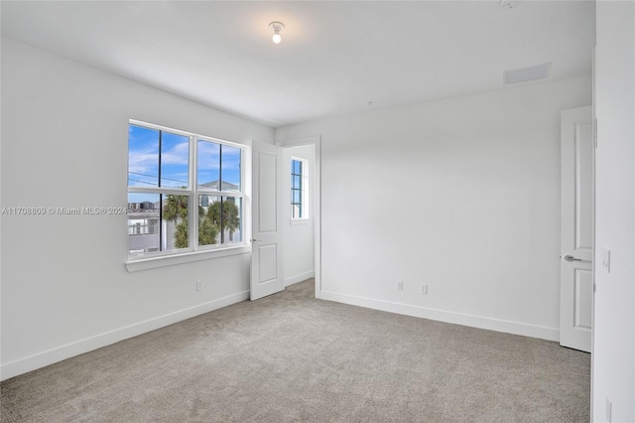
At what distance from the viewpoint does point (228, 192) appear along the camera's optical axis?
4512 mm

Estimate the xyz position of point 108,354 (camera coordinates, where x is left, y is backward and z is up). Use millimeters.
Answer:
(1888, -2883, -1296)

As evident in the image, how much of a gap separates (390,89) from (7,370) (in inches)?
168

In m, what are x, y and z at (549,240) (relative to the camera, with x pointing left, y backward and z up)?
(-2.39, -3.29, -0.30)

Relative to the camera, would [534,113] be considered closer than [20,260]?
No

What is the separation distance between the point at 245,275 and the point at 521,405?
11.6 ft

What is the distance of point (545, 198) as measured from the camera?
10.8 ft

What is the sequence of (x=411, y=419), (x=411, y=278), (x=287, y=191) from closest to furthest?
(x=411, y=419) < (x=411, y=278) < (x=287, y=191)

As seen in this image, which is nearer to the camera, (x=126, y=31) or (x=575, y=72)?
(x=126, y=31)

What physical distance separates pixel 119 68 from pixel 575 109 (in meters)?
4.31

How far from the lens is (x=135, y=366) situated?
8.77 feet

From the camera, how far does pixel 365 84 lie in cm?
342

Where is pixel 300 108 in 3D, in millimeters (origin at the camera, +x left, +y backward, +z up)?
(231, -4242, 1366)

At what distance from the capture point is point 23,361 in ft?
8.32

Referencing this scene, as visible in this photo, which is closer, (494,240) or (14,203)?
(14,203)

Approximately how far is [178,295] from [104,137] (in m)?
1.88

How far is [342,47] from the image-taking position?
261 cm

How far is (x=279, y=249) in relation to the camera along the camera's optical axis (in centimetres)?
512

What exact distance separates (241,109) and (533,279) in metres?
4.00

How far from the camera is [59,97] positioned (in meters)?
2.76

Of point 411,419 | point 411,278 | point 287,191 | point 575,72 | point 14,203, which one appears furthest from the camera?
point 287,191

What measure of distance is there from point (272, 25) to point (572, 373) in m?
3.56

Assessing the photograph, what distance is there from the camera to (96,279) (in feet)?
9.87
